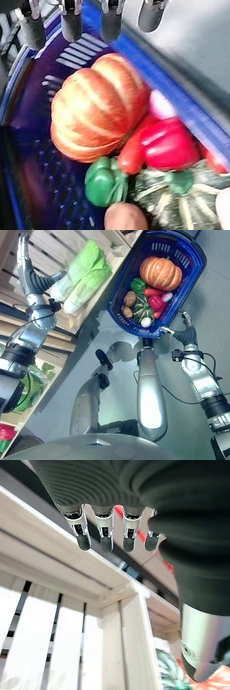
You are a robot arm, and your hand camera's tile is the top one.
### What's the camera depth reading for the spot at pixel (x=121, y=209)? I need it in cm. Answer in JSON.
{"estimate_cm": 48.1}

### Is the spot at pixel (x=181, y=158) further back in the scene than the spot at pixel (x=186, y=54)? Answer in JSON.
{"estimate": false}

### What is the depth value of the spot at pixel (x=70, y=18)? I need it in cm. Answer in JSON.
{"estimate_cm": 16.2}

